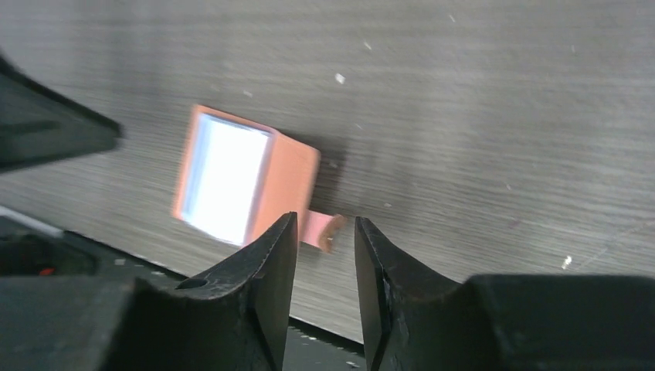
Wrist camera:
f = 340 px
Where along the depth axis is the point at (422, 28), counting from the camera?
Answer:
21.7 centimetres
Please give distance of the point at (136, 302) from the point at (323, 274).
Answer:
23.0 centimetres
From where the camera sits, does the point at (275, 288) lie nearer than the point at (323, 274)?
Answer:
yes
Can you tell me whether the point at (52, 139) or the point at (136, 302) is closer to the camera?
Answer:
the point at (136, 302)
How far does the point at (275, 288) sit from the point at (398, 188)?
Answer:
14.8 centimetres
